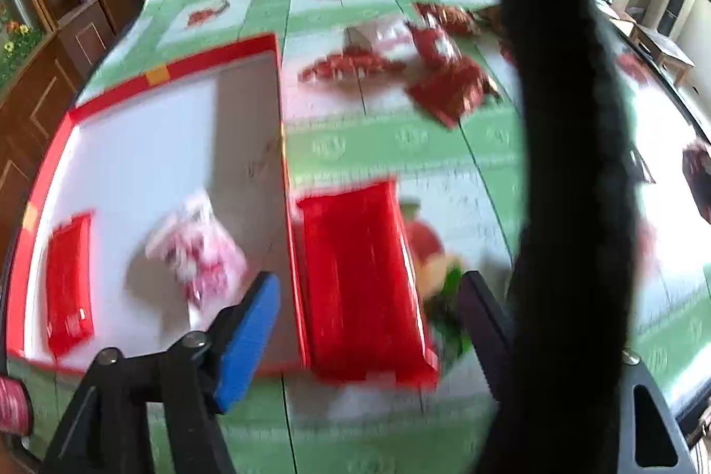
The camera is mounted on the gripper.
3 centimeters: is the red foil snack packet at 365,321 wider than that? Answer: Yes
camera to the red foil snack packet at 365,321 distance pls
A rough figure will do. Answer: The camera is 13 centimeters from the red foil snack packet at 365,321.
